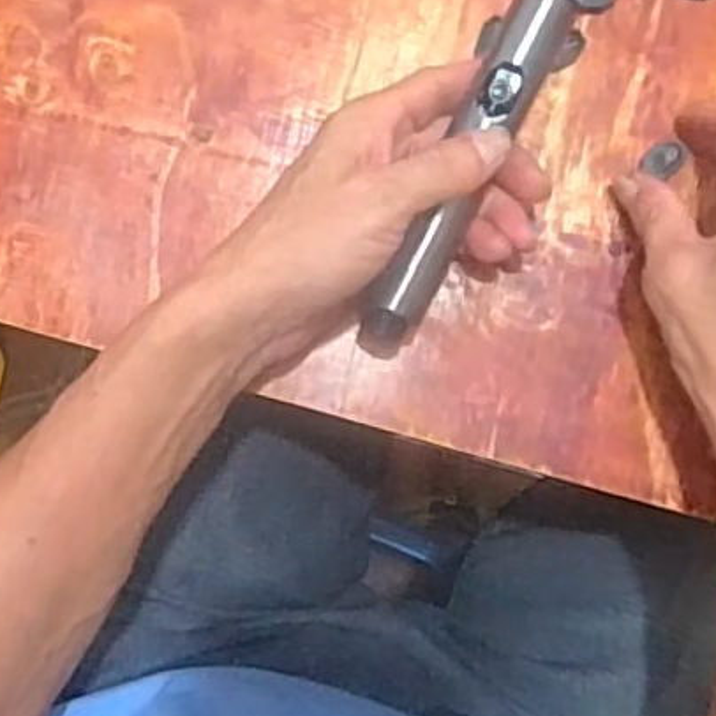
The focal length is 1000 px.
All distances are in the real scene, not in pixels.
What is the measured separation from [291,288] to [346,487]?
0.238 meters

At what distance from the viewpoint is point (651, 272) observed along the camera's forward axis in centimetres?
40.8

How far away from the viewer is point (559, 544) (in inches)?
22.48

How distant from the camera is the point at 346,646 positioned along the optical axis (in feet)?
1.741

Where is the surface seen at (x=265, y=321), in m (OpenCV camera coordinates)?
(-0.036, -0.014, 0.382)

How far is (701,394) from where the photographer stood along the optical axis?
1.296 feet

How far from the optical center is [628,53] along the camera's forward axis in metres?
0.451

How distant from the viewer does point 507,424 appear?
1.454 feet

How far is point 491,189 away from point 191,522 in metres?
0.231

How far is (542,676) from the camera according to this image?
543 mm

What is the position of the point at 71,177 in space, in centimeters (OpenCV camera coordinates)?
(-13.1, -8.3, 44.4)

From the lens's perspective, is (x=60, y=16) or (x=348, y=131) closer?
(x=348, y=131)

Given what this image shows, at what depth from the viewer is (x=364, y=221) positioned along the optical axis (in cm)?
36.6

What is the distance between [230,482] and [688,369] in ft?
0.788

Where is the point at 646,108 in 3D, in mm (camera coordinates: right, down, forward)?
(126, -110, 452)

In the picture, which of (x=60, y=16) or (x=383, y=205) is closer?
(x=383, y=205)

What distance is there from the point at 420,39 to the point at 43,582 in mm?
283

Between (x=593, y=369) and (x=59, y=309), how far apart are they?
0.782ft

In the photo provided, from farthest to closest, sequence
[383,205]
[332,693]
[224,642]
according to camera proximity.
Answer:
1. [224,642]
2. [332,693]
3. [383,205]

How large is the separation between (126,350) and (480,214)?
0.515 feet

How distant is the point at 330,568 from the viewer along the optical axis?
22.68 inches

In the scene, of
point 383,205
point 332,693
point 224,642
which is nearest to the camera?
point 383,205

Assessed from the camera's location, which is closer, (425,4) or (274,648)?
(425,4)
